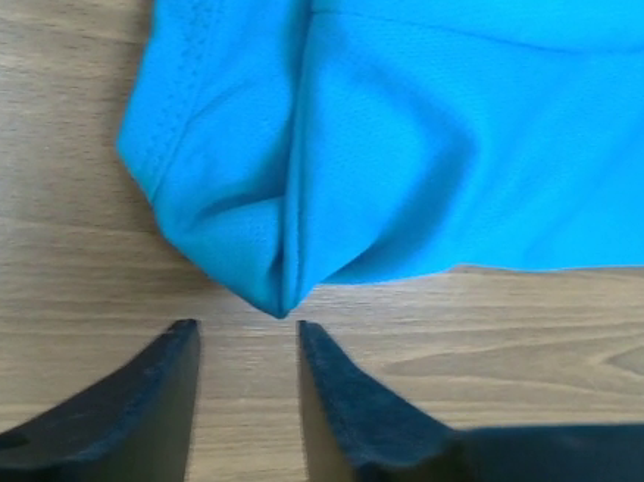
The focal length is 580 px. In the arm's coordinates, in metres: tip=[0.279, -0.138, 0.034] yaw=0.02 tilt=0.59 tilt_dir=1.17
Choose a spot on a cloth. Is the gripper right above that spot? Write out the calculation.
Cloth: pixel (381, 93)
Where the gripper would land: (230, 299)
Offset right in the picture ≈ 0.033 m
Offset up in the picture ≈ 0.059 m
Picture right, in the arm's axes = (cos(yaw), sin(yaw)) = (cos(0.02), sin(0.02)) = (1.000, 0.020)
Picture up, in the arm's axes = (-sin(yaw), cos(yaw)) = (-0.020, 1.000)
Move = offset right × picture right + offset up × picture up = 0.033 × (1.000, 0.020) + 0.059 × (-0.020, 1.000) = (0.032, 0.060) m
New position = tip + move = (0.279, -0.138) + (0.032, 0.060) = (0.311, -0.078) m
Length of the move = √(0.032² + 0.060²) = 0.068 m
Lined up (within 0.02 m)? 0.068 ≥ 0.02, so no
